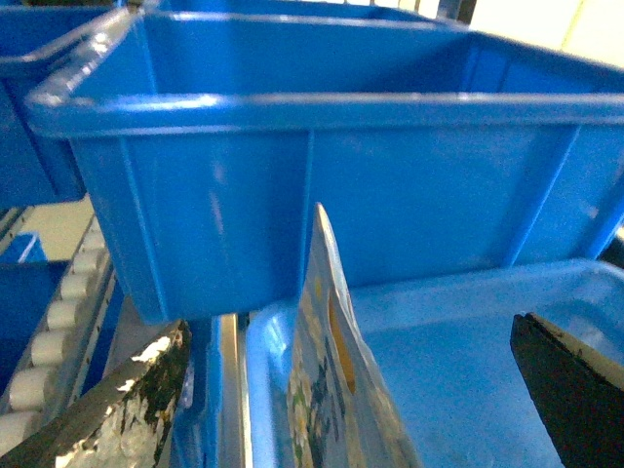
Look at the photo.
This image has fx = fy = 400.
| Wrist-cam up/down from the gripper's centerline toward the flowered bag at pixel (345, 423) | down |
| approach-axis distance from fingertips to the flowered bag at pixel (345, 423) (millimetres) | 14 |
